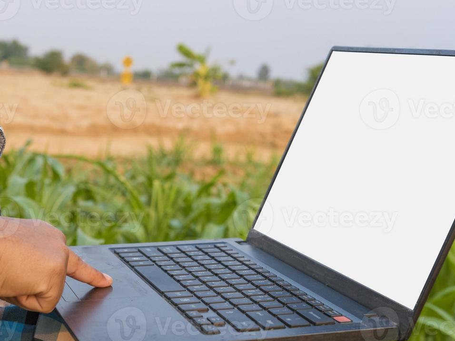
Relative to the camera, the keyboard key @ [158, 278] sits at a depth of 81.1 cm.
The camera sees the laptop keyboard at a depth of 78.6 cm.
The estimated depth of the blank white laptop screen from the camera is 80.8 cm.
